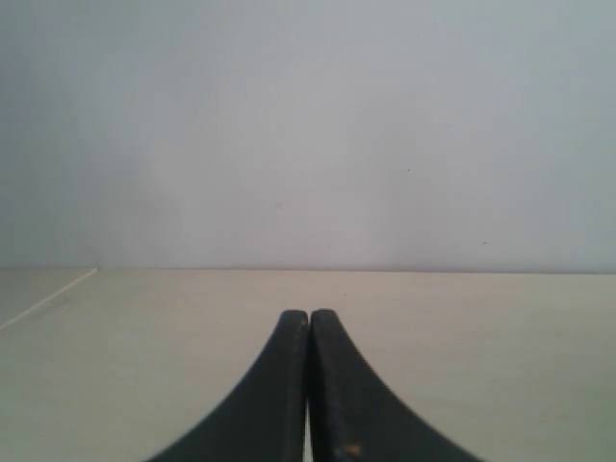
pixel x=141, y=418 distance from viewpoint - 49 centimetres
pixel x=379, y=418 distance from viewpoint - 7 centimetres
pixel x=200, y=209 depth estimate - 78 centimetres
